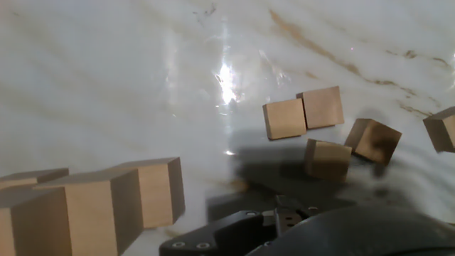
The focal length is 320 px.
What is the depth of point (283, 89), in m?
0.291
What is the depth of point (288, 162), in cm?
29.3
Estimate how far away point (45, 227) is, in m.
0.174
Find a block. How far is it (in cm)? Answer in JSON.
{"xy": [373, 139], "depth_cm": 26.1}
